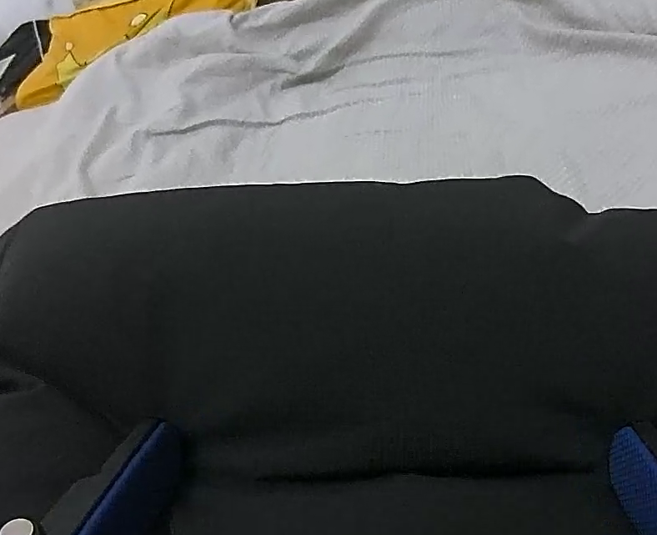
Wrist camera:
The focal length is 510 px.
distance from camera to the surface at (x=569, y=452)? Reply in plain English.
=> It's 10.1 cm away.
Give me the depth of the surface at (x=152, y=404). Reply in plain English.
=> Close to 12.0 cm.
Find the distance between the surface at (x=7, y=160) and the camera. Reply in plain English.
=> Close to 68.1 cm.
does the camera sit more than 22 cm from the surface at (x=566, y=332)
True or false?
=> false
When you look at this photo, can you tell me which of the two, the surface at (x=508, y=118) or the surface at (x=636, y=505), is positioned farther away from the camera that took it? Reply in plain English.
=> The farther one is the surface at (x=508, y=118).
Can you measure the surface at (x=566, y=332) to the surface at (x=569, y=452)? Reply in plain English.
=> That's roughly 2.8 cm.
